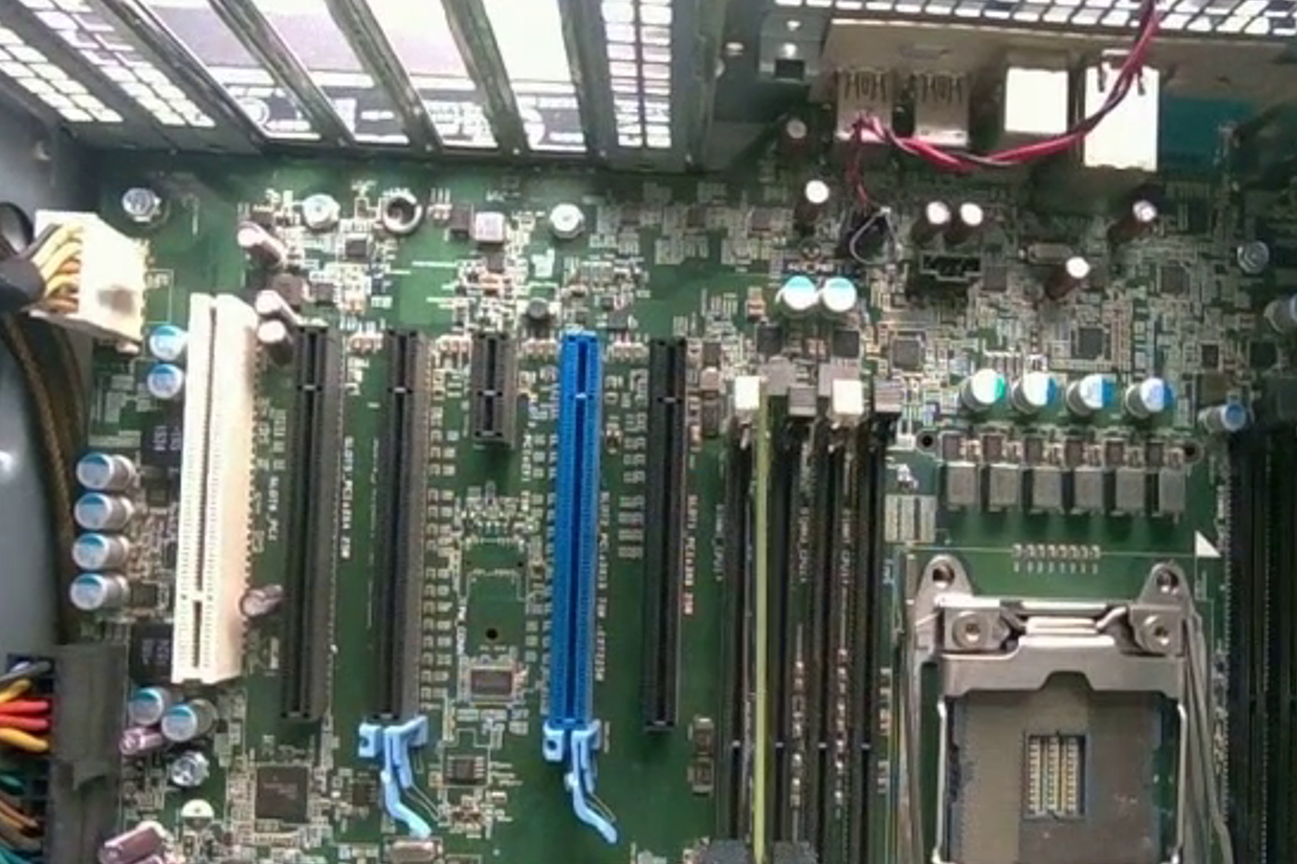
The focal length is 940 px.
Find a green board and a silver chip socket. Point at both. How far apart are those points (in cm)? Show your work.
Green board: pixel (498, 203), depth ≈ 22.7 cm
Silver chip socket: pixel (1053, 760), depth ≈ 22.6 cm
Difference in the image plane ≈ 19.0 cm
Depth difference = 22.7 − 22.6 = 0.1 cm
Straight-line distance = √(difference in the image plane² + depth difference²) = √(19.0² + 0.1²) = 19.0 cm
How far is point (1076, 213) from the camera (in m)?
0.232
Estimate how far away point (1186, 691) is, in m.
0.227
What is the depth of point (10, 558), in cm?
20.5
